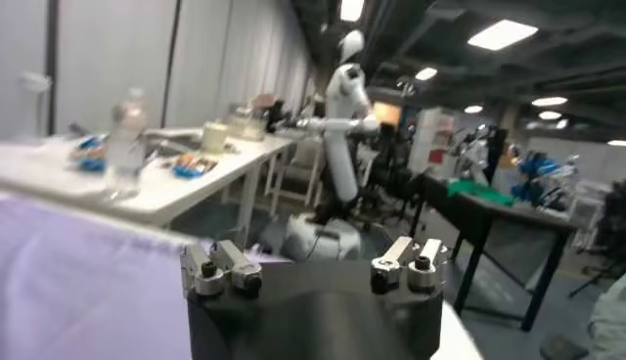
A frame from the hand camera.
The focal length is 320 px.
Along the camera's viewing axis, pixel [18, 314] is 28 cm out.
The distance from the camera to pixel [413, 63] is 505 cm.
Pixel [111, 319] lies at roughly 30 cm from the camera.
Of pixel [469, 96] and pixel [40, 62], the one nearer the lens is pixel [40, 62].
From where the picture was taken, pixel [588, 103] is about 454 cm away.
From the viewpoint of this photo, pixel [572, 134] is 465 cm away.
